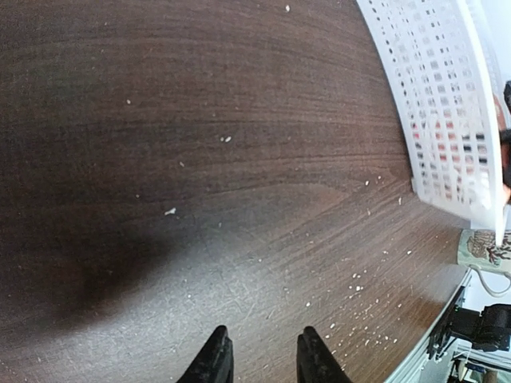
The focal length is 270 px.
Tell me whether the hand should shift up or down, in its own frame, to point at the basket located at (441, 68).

In the gripper frame, pointing straight at the basket located at (441, 68) requires the gripper to move up.

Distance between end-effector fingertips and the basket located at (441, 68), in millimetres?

Measured from the fingertips, the basket located at (441, 68) is 252 mm away.

